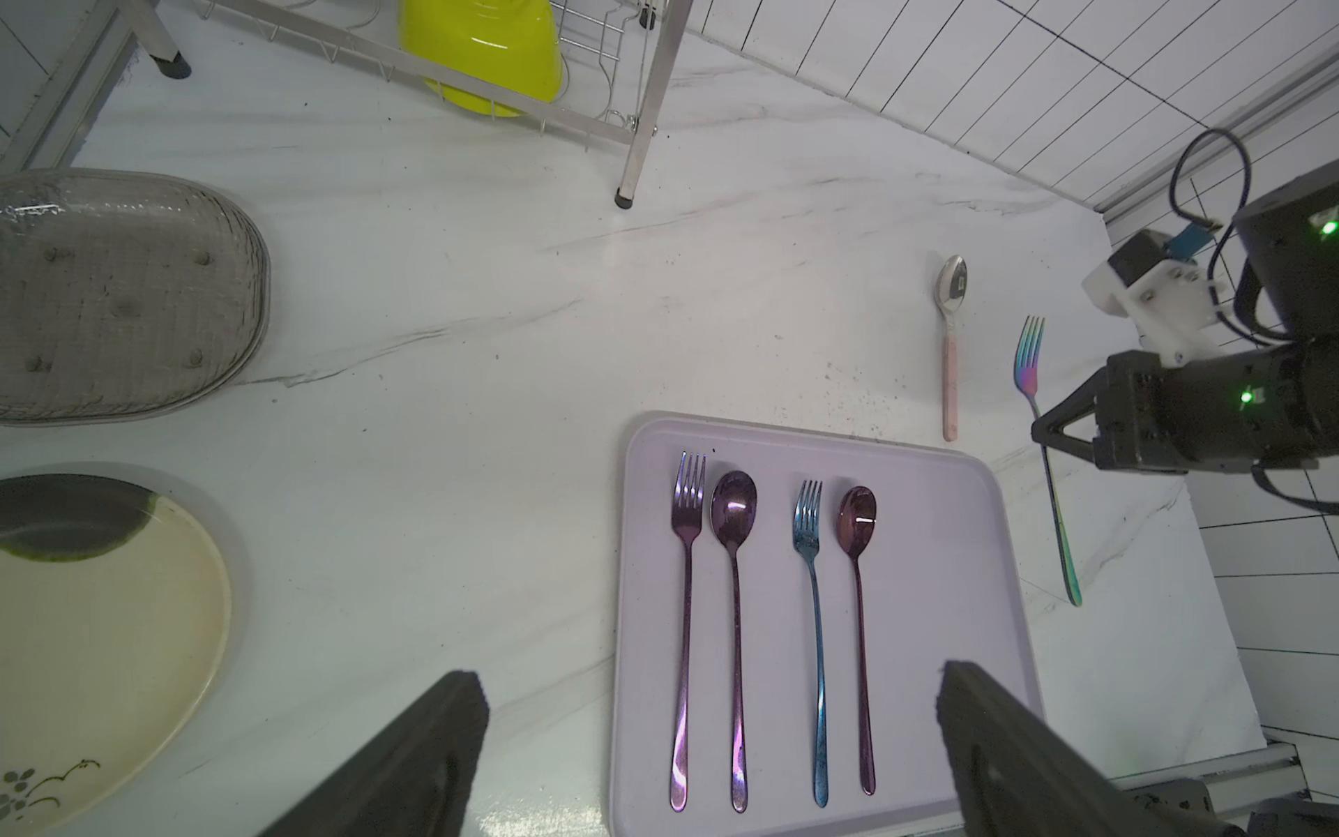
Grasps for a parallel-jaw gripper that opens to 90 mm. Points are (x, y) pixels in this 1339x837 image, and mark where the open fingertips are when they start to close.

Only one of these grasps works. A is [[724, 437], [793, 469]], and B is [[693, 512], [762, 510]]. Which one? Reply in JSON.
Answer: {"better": "B", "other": "misses"}

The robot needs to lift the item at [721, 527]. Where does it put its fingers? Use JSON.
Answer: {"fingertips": [[693, 536], [763, 490]]}

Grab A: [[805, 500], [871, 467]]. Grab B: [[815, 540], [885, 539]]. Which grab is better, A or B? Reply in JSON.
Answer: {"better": "B", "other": "slips"}

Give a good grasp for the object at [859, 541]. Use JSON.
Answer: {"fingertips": [[819, 490], [878, 558]]}

